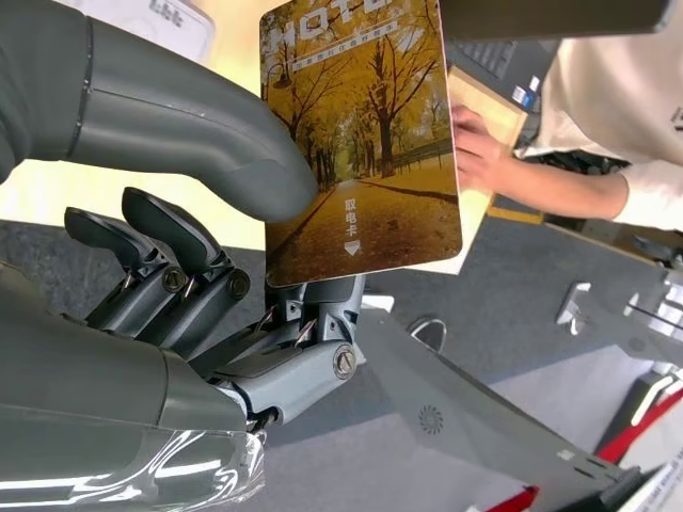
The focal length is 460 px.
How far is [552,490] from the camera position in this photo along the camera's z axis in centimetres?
123.6

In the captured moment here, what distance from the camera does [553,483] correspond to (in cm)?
123.6

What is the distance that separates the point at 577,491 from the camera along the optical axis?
3.927 ft

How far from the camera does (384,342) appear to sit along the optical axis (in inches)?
68.50

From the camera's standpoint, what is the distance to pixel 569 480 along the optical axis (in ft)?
3.978

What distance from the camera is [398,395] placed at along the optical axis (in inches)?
64.51
